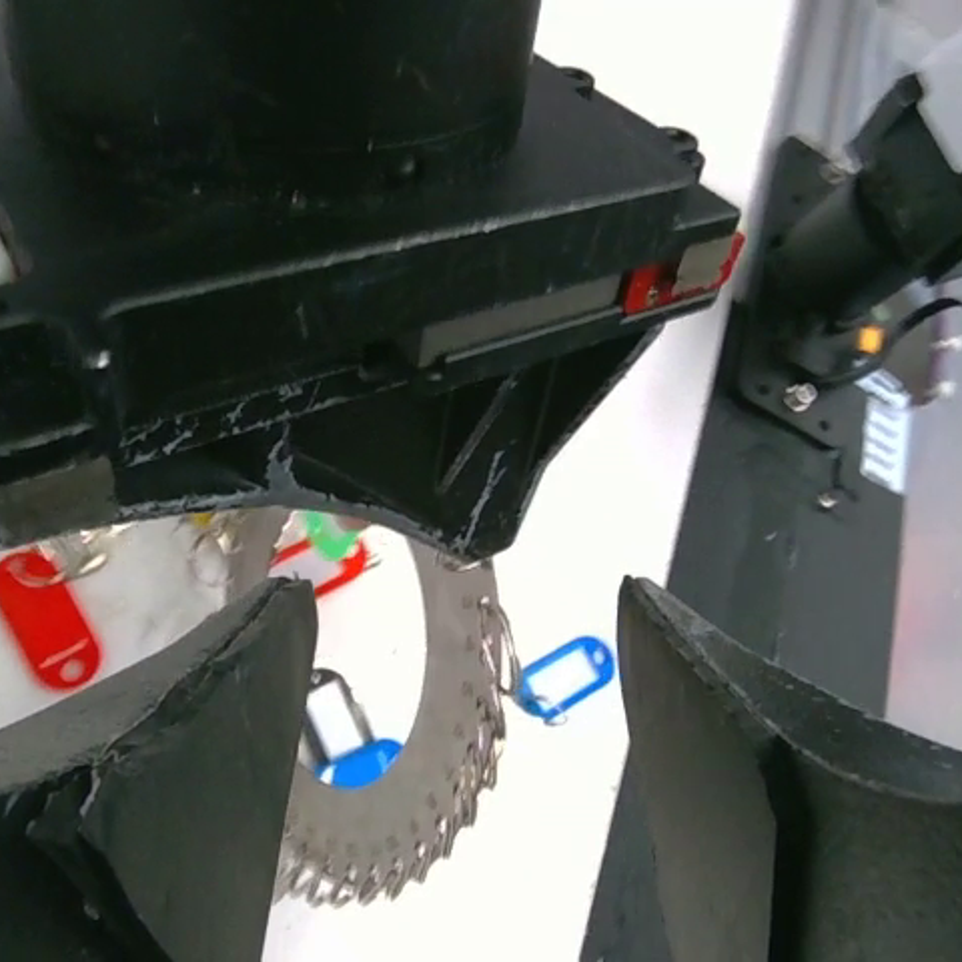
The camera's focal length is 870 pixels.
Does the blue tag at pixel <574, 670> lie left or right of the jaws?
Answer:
right
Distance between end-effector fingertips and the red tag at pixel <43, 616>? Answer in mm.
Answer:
about 204 millimetres
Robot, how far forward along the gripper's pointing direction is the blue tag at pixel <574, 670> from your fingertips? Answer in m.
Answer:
about 0.093 metres
